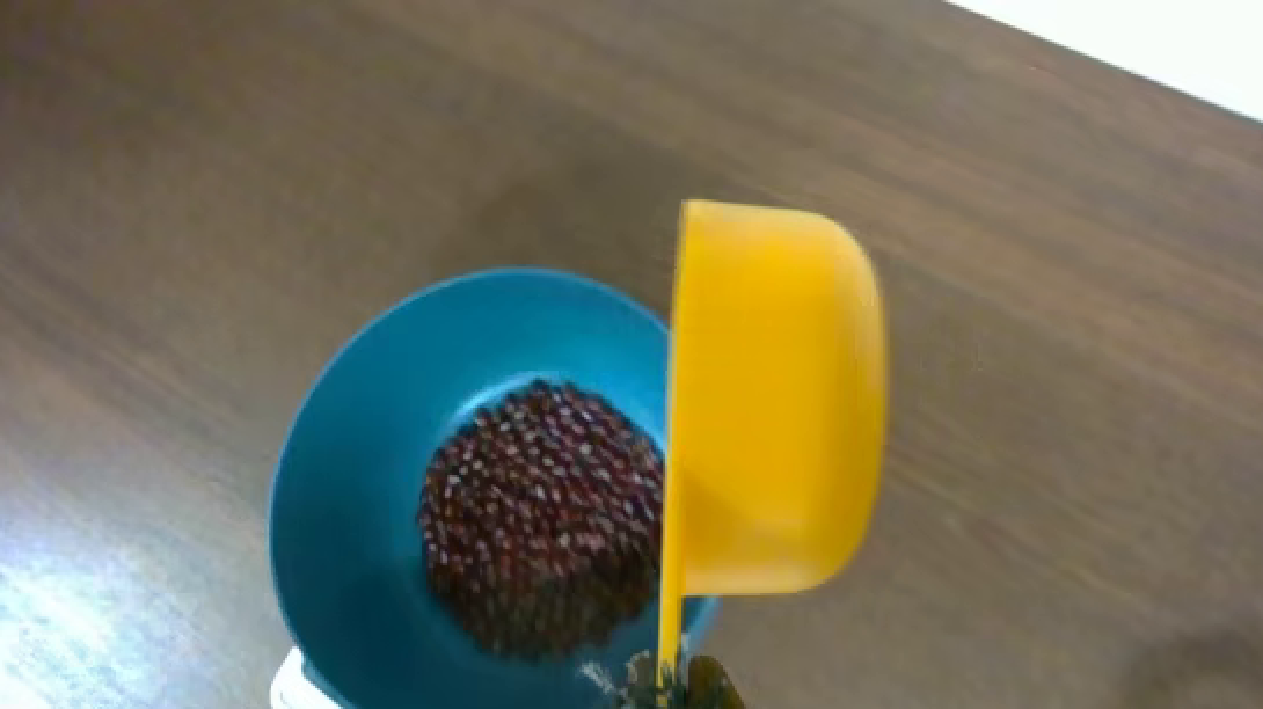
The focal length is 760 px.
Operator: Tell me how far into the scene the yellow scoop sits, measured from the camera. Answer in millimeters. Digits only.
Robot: 104
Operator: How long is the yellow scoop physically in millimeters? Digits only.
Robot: 57
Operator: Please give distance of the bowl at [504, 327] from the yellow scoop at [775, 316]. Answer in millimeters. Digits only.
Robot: 217
